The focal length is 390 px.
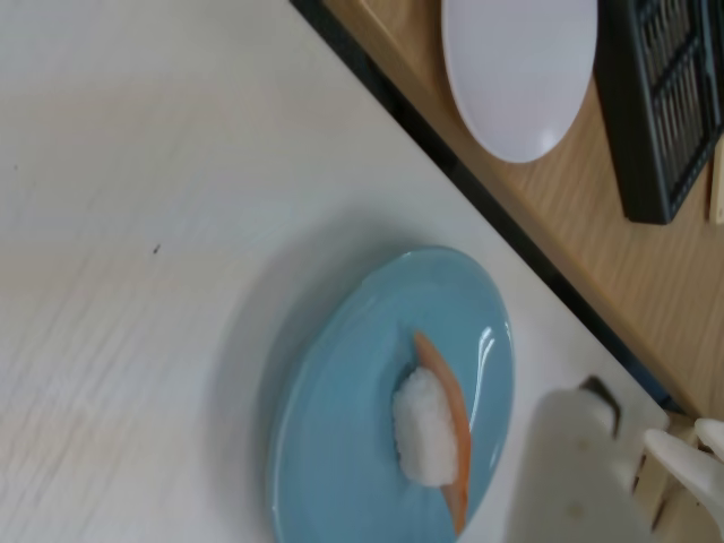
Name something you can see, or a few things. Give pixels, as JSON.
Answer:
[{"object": "dish", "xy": [341, 430]}, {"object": "black grid tray", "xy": [668, 102]}, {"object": "white plate", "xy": [519, 74]}]

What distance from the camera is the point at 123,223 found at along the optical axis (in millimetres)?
162

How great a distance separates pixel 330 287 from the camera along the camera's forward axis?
0.752 feet

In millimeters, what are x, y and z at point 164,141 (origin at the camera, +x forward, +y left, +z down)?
(165, 69, -65)

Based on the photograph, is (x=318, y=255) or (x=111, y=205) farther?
(x=318, y=255)

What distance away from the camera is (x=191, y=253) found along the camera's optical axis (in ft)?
0.59

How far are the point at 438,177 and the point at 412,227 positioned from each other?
4.0 centimetres

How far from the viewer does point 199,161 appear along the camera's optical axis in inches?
6.89

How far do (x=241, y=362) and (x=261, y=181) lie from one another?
3.68 inches

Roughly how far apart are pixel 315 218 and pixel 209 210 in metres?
0.06

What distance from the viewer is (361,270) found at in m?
0.24

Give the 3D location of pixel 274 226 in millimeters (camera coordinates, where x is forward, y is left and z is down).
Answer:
(204, 29, -37)

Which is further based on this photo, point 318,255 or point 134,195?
point 318,255

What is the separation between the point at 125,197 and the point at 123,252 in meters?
0.02

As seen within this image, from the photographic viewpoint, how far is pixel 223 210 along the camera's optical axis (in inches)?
7.34

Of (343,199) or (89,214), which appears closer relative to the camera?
(89,214)

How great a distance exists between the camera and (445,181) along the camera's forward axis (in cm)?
26.6

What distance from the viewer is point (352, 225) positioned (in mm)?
232
